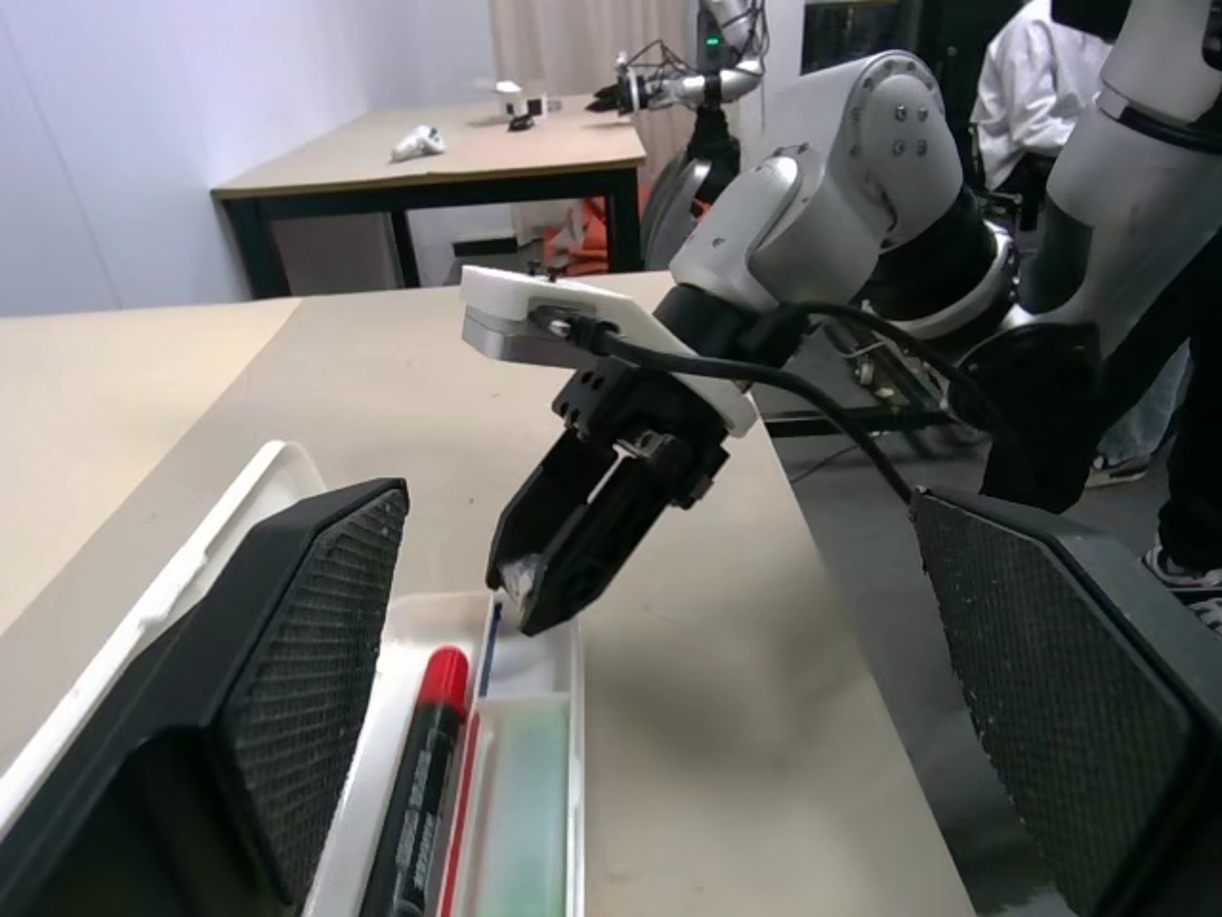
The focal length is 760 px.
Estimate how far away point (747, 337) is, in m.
0.262
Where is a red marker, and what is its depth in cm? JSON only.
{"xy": [396, 889], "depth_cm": 21.1}
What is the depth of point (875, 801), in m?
0.244
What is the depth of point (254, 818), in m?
0.062
